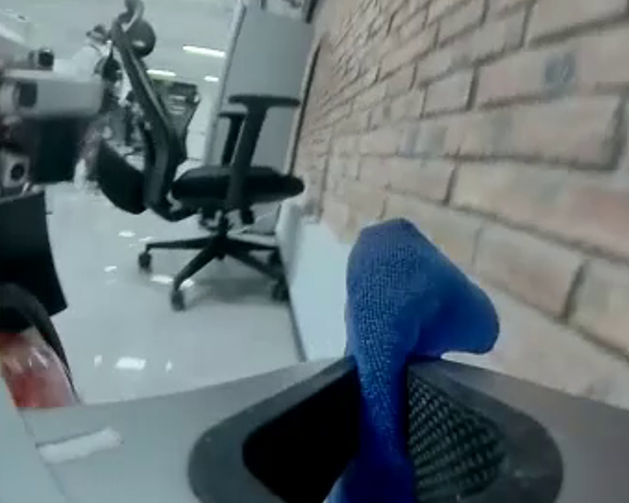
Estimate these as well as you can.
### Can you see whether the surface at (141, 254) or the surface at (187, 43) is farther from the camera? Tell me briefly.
The farther one is the surface at (187, 43).

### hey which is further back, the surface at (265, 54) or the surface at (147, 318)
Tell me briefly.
I think the surface at (265, 54).

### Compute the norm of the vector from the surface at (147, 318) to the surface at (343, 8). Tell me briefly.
Roughly 1.532 metres in a straight line.

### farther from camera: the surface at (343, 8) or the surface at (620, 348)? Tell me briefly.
My answer is the surface at (343, 8).

